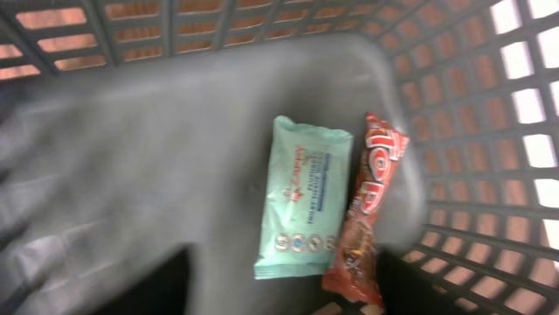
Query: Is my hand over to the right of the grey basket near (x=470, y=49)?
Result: no
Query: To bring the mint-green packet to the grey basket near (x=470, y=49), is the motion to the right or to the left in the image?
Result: right
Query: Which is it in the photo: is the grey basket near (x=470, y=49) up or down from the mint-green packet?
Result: up
